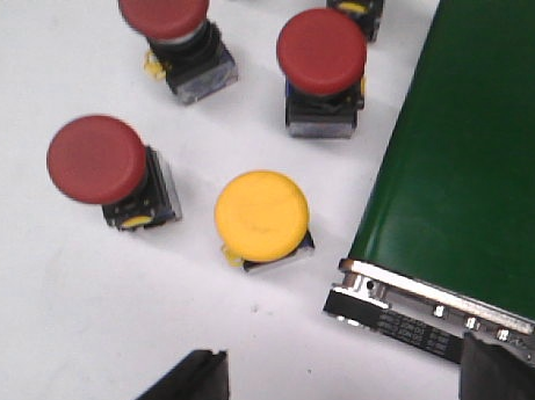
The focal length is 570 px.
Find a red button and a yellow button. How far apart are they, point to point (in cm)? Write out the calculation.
Red button: at (320, 43), depth: about 24.0 cm
Yellow button: at (261, 213), depth: about 23.0 cm
Offset across the image: about 7.6 cm
Depth offset = 24.0 - 23.0 = 1.0 cm
Distance = sqrt(offset across the image^2 + depth offset^2) = sqrt(7.6^2 + 1.0^2) = 7.7 cm
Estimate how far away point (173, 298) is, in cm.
29.7
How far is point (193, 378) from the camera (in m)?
0.103
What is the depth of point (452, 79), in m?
0.246
